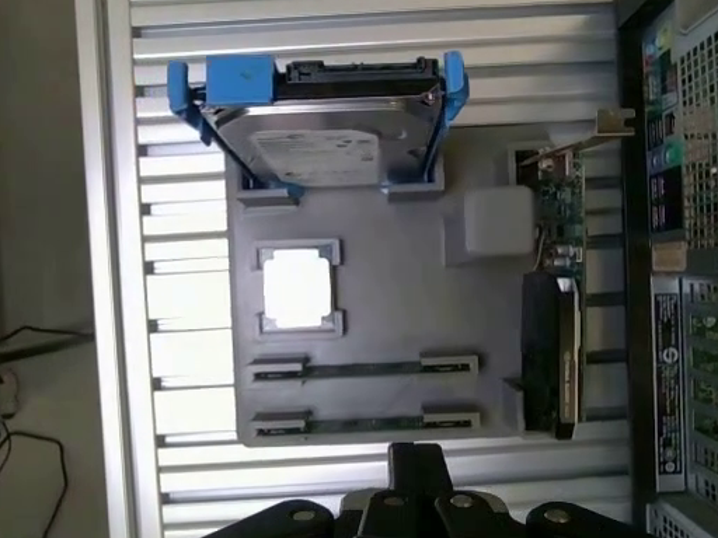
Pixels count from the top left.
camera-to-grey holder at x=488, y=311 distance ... 363 millimetres
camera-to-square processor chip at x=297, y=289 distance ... 354 millimetres
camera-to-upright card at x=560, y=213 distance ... 305 millimetres
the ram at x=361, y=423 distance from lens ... 363 millimetres
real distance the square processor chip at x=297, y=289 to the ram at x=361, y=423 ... 99 millimetres
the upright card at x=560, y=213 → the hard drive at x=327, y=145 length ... 135 millimetres
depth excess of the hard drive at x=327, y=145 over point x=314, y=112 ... 42 millimetres
